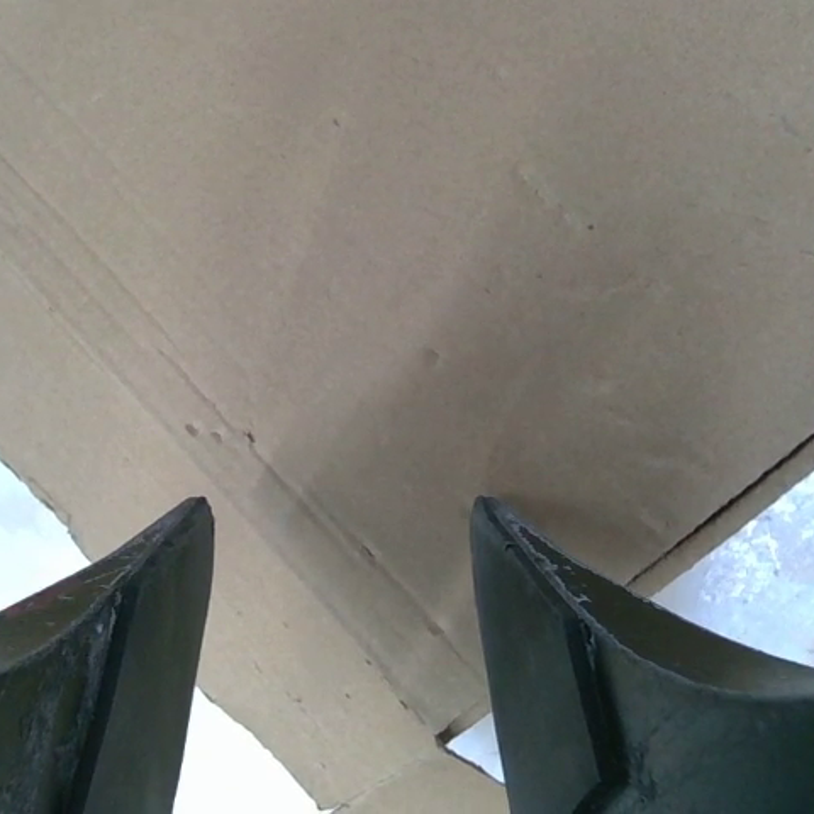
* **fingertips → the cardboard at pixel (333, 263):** 5.3cm
